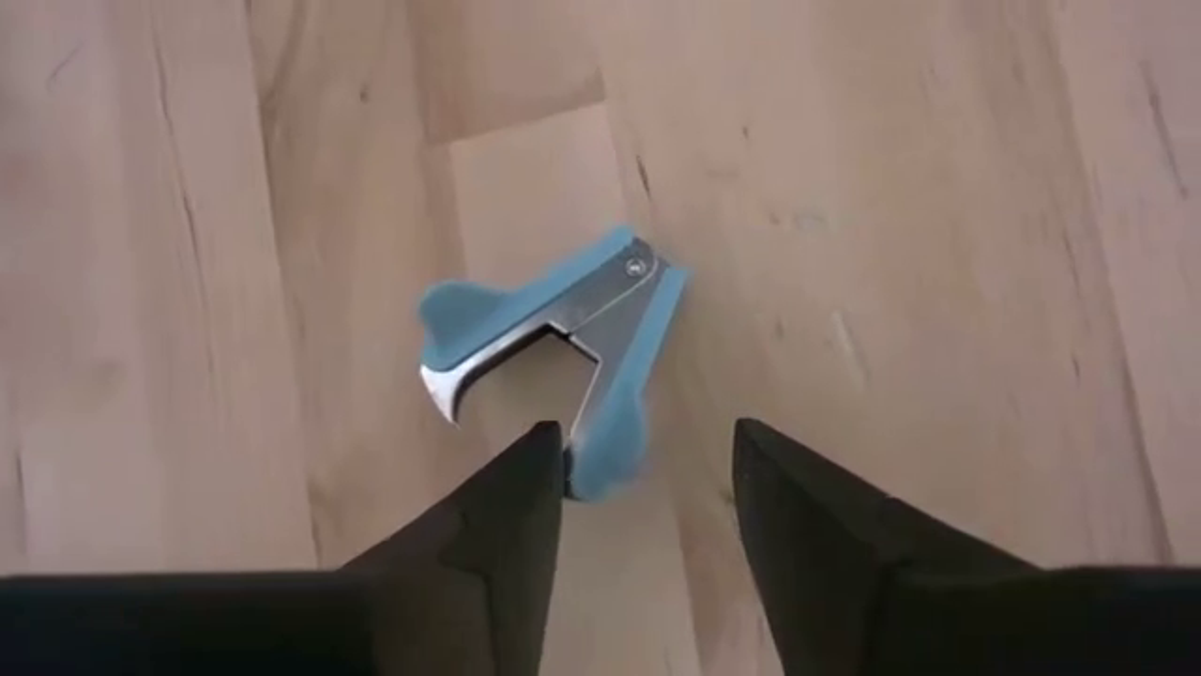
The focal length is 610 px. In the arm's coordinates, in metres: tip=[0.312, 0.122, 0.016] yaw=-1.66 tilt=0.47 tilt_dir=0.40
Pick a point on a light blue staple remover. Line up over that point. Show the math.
Light blue staple remover: pixel (603, 299)
Spot straight below the gripper: (671, 431)
Offset right in the picture ≈ -0.013 m
Offset up in the picture ≈ 0.028 m
Picture right, in the arm's axes = (cos(yaw), sin(yaw)) = (cos(-1.66), sin(-1.66)) = (-0.089, -0.996)
Picture up, in the arm's axes = (-sin(yaw), cos(yaw)) = (0.996, -0.089)
Move = offset right × picture right + offset up × picture up = -0.013 × (-0.089, -0.996) + 0.028 × (0.996, -0.089) = (0.029, 0.010) m
Goal = tip + move = (0.312, 0.122) + (0.029, 0.010) = (0.341, 0.132) m
Length of the move = √(0.029² + 0.010²) = 0.031 m
Lined up before moving (within 0.02 m)? 0.031 ≥ 0.02, so no
